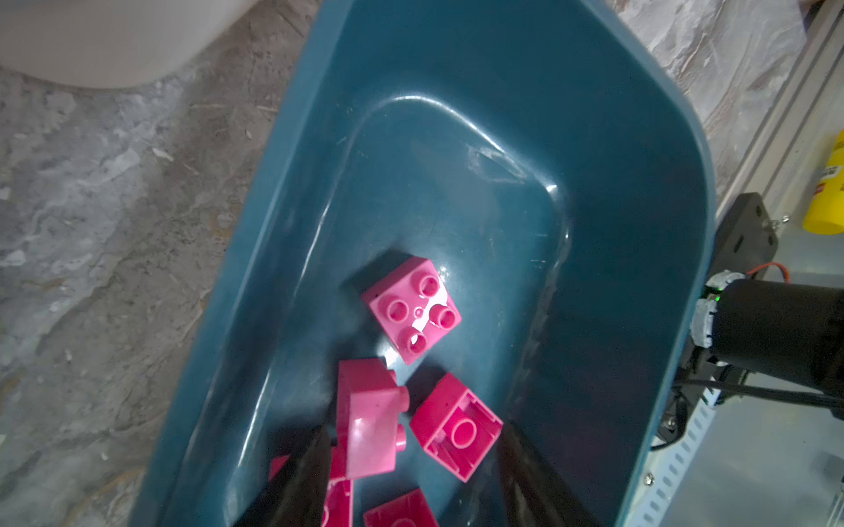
Q1. Lateral offset, tool tip to the dark teal container at (488,136)?
A1. 1.5 inches to the right

Q2. Lateral offset, tool tip to the pink lego at (455,427)?
A2. 0.8 inches to the right

Q3. Lateral offset, tool tip to the pink brick at (405,511)?
A3. 0.1 inches to the left

Q4. What's the distance to the pink lego at (455,427) from the camera position?
A4. About 5.3 inches

Q5. What depth would a depth sensor at the camera report for the dark teal container at (488,136)?
A5. About 5.8 inches

